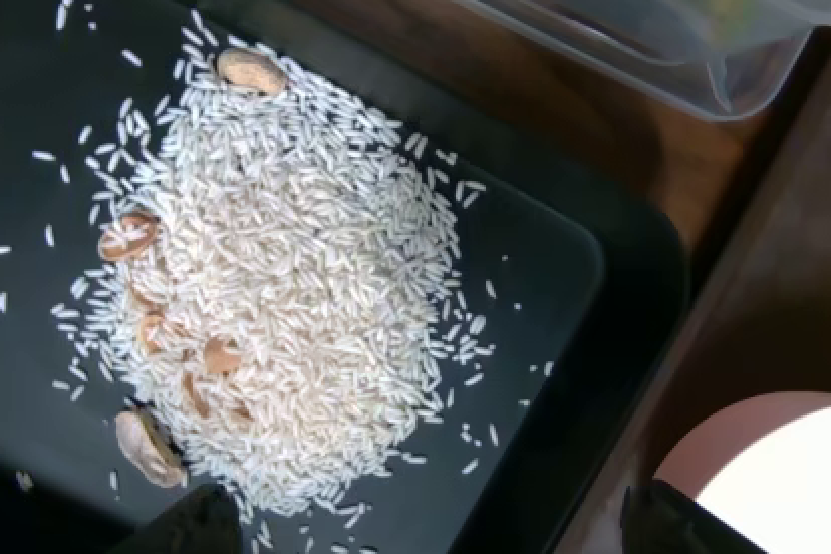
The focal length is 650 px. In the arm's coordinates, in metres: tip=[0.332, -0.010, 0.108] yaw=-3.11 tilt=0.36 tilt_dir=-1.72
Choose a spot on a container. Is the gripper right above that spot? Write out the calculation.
Container: at (683, 5)
Going straight down, the gripper lands at: (399, 355)
Offset right in the picture ≈ 0.077 m
Offset up in the picture ≈ 0.104 m
Picture right, in the arm's axes = (cos(yaw), sin(yaw)) = (cos(-3.11), sin(-3.11)) = (-1.000, -0.032)
Picture up, in the arm's axes = (-sin(yaw), cos(yaw)) = (0.032, -1.000)
Move = offset right × picture right + offset up × picture up = 0.077 × (-1.000, -0.032) + 0.104 × (0.032, -1.000) = (-0.074, -0.106) m
Goal = tip + move = (0.332, -0.010) + (-0.074, -0.106) = (0.258, -0.116) m
Length of the move = √((-0.074)² + (-0.106)²) = 0.129 m
Lined up (within 0.02 m)? 0.129 ≥ 0.02, so no
